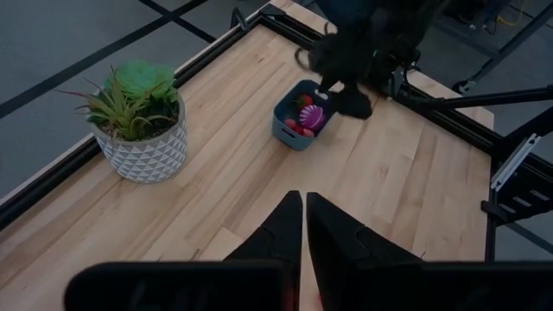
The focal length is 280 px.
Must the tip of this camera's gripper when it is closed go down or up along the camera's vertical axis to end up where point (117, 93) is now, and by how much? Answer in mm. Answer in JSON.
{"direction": "up", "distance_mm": 102}

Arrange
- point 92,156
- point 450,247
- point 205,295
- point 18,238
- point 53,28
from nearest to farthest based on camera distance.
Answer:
point 205,295 → point 18,238 → point 92,156 → point 450,247 → point 53,28

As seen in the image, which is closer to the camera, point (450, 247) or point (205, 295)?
point (205, 295)

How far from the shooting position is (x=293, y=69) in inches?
28.54

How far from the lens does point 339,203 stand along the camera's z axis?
0.548m

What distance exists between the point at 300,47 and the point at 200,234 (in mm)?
577

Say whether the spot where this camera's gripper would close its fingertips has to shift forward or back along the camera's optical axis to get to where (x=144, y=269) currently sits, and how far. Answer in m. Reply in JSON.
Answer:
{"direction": "back", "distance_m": 0.075}

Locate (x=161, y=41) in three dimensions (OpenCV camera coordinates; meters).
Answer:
(-0.791, -0.785, 1.876)

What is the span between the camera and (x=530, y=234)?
1.682 metres

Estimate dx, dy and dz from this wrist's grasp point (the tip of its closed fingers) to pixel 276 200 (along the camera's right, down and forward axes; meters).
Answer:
(-0.014, 0.060, 0.409)

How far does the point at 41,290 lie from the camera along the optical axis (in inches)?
14.43

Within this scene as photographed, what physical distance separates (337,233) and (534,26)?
2.799 m

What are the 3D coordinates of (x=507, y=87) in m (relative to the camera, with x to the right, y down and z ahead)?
(2.002, -0.615, 2.417)

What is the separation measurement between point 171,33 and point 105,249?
1.905 meters

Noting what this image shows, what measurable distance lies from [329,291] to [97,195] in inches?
18.82

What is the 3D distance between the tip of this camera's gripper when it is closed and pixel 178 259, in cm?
38.3

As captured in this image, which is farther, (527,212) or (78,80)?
(78,80)

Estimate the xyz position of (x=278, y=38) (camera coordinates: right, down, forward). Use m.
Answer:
(0.001, -0.335, 0.781)

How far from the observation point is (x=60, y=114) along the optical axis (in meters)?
1.411

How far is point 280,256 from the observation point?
6.0 centimetres

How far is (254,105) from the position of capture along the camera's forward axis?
0.626 metres

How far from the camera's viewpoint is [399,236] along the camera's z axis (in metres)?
0.544

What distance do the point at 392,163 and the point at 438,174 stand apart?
122 millimetres

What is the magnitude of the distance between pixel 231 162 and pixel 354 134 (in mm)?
301

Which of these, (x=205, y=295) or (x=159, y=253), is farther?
(x=159, y=253)

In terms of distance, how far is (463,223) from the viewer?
0.601m

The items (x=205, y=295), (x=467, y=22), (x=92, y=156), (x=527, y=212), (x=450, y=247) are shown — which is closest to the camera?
(x=205, y=295)
